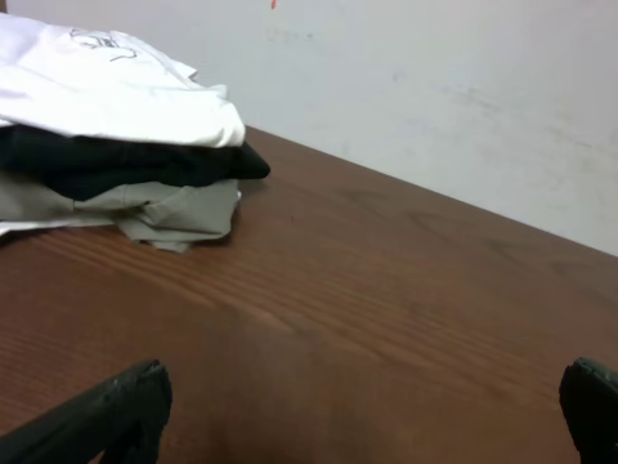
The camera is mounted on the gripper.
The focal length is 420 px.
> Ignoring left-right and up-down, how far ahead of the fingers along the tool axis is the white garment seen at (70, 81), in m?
0.238 metres
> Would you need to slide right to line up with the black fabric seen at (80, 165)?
No
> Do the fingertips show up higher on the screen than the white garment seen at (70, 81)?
No
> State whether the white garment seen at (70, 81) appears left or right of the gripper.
Left
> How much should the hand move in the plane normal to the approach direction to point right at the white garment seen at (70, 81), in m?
0.211 metres left, then 0.039 metres up
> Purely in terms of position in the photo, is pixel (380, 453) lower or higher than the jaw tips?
Lower
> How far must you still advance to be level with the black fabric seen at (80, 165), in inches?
7.8 inches
